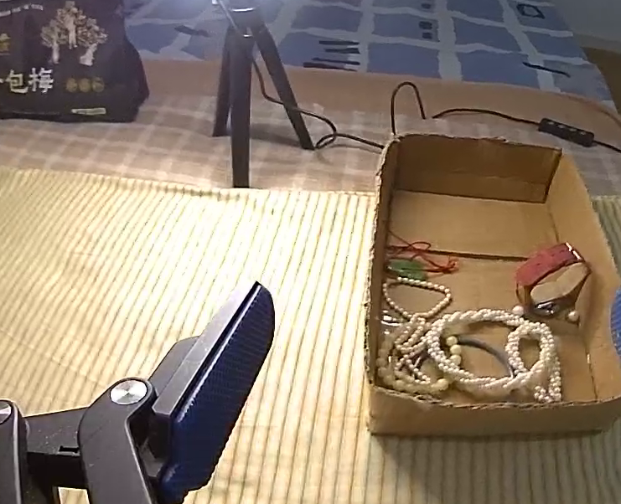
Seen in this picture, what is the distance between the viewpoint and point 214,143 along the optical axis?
554 mm

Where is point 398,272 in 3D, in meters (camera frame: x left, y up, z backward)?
(-0.070, -0.017, -0.412)

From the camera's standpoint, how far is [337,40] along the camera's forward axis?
78.4 cm

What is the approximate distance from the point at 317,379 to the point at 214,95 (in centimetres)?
40.9

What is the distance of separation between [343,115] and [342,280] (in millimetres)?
251

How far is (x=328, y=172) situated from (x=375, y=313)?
8.40 inches

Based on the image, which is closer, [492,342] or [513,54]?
[492,342]

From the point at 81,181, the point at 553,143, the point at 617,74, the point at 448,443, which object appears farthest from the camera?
the point at 617,74

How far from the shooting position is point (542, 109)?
60.4 cm

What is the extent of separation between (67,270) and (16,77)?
0.301 meters

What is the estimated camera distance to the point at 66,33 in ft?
1.733

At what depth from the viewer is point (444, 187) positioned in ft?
1.548

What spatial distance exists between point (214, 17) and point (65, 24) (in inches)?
14.48

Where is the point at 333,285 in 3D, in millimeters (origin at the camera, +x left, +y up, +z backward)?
(-17, -27, -412)

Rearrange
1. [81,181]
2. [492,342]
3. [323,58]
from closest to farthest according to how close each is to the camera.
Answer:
[492,342] → [81,181] → [323,58]

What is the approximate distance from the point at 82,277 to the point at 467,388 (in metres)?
0.320

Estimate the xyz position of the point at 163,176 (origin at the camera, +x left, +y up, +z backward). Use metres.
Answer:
(0.152, 0.071, -0.513)

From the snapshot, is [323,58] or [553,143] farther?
[323,58]

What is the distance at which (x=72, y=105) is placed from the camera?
569 mm

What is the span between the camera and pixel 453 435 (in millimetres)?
312

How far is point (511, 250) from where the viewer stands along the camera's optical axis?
16.51 inches

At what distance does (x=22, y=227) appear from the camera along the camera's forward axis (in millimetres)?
457

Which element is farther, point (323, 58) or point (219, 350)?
point (323, 58)
